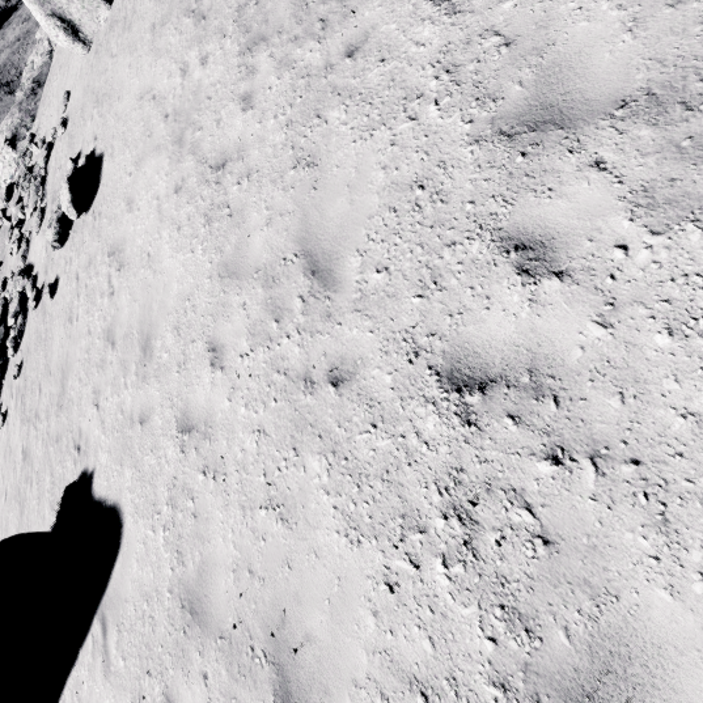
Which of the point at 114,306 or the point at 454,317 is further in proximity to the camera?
the point at 114,306

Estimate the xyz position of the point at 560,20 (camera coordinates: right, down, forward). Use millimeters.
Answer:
(1771, -2777, 3555)

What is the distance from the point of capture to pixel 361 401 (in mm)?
3858

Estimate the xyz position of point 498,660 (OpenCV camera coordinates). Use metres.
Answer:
(0.95, 2.00, 2.56)

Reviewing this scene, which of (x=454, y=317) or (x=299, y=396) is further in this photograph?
(x=299, y=396)

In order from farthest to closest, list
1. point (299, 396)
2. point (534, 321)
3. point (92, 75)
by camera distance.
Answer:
1. point (92, 75)
2. point (299, 396)
3. point (534, 321)

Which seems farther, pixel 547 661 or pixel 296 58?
pixel 296 58

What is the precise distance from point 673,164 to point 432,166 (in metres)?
1.96

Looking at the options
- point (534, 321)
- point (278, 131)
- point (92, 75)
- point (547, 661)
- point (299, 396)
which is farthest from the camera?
point (92, 75)

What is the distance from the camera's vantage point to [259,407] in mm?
4815

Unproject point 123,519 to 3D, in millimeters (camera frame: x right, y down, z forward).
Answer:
(-3401, 2533, 6404)

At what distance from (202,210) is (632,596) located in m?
7.28

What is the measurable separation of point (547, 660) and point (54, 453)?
10.4m

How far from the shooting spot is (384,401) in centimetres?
369

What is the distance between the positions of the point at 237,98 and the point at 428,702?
8.27 metres

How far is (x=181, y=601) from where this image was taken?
194 inches

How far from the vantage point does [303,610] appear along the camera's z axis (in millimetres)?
3691

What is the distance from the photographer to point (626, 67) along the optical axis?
122 inches

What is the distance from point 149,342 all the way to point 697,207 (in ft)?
24.0

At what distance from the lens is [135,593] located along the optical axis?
567 centimetres

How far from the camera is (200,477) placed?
527 cm

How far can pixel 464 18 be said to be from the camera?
428 cm

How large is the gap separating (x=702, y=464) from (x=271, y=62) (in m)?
7.49
